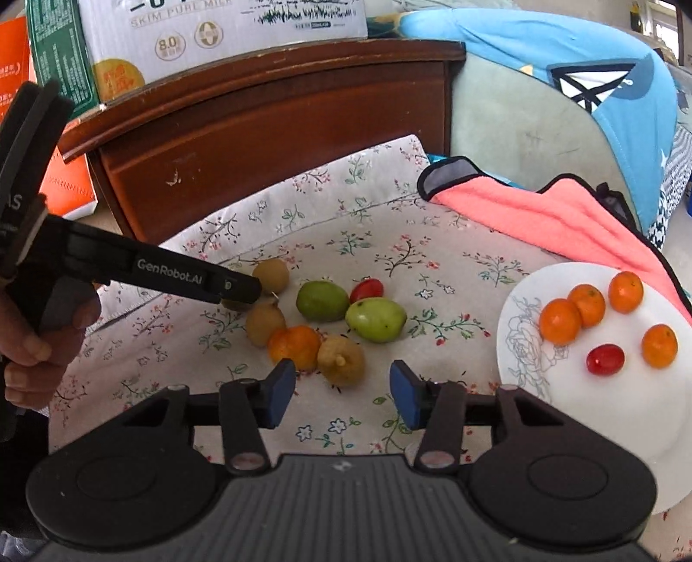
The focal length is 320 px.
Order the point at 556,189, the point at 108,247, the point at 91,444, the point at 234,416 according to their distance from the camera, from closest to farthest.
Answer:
the point at 91,444, the point at 234,416, the point at 108,247, the point at 556,189

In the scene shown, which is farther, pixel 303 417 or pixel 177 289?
pixel 303 417

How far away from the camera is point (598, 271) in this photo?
210 millimetres

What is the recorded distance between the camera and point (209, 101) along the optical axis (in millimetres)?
250

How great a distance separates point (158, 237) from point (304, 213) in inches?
6.41

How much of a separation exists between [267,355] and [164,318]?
11.5 cm

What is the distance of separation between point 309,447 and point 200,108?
11.70 inches

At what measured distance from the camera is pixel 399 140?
378mm

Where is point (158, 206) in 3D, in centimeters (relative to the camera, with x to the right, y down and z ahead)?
(-18.8, -8.6, 28.5)

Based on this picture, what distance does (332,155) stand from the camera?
35.8cm

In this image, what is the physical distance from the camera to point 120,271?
0.113m

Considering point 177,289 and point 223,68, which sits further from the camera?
point 223,68

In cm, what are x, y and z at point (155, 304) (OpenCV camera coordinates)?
(-17.5, 1.3, 26.7)

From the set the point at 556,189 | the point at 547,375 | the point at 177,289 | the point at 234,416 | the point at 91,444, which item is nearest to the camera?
the point at 91,444

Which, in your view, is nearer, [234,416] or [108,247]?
[234,416]

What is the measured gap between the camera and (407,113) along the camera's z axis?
376 millimetres

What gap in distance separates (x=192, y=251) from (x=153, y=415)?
24.8cm

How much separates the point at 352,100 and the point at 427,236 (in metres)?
0.187

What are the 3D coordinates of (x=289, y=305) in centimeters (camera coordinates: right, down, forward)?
(-3.9, 1.1, 24.0)

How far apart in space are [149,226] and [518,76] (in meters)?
0.467

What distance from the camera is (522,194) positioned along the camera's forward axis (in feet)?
0.866

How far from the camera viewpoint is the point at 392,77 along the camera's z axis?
1.083ft

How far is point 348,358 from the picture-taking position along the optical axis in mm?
174
